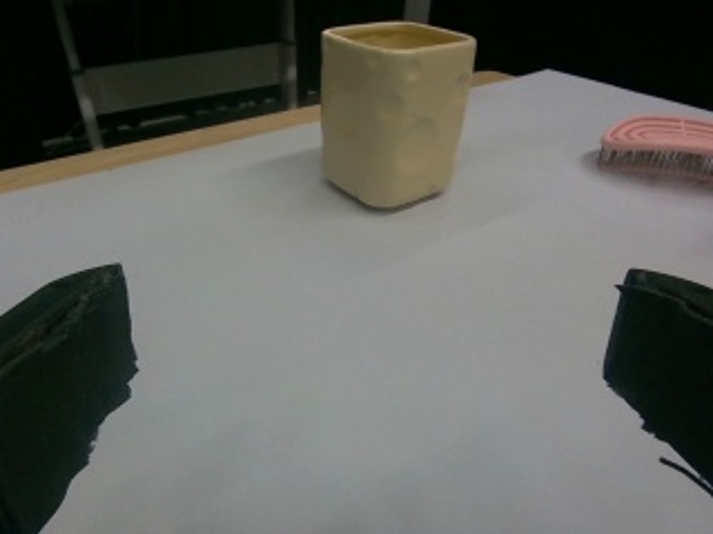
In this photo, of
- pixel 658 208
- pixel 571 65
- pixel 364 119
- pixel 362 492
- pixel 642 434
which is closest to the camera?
pixel 362 492

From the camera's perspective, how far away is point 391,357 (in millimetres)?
241

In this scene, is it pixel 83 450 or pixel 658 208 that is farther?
pixel 658 208

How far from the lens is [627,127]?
1.426 feet

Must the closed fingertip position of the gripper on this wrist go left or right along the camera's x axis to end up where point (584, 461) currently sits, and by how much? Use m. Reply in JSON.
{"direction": "right", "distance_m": 0.090}

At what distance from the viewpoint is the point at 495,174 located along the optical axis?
41.8cm

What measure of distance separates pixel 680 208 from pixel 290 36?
63.59 inches

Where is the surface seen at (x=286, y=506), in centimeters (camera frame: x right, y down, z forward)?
(-2.6, 8.9, 17.7)

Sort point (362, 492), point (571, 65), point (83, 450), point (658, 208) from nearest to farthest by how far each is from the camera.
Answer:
point (83, 450) → point (362, 492) → point (658, 208) → point (571, 65)

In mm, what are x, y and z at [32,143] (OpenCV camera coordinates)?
(-1002, -383, 1411)

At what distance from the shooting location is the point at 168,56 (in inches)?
64.40

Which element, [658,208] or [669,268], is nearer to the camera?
[669,268]

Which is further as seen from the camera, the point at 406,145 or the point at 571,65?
the point at 571,65

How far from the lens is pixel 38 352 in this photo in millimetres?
58

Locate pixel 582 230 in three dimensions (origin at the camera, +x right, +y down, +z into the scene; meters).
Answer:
(0.158, -0.026, 0.351)

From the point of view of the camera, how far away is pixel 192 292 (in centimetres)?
27.0

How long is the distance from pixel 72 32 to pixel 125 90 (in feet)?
0.72

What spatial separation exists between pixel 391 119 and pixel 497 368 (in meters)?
0.17

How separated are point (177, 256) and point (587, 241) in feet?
0.89

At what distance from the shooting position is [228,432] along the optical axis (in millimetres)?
200

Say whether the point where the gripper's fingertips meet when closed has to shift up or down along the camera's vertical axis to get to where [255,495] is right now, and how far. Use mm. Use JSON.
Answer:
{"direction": "down", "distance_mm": 80}

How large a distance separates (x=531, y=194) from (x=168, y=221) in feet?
0.91

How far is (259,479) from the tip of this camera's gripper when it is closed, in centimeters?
11.2

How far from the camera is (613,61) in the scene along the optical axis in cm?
116.2

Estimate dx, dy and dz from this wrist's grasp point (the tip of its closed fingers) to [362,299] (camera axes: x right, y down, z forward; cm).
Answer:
(0.0, 1.2, 16.2)

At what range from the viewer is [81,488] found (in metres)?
0.17

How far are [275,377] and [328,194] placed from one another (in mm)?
185
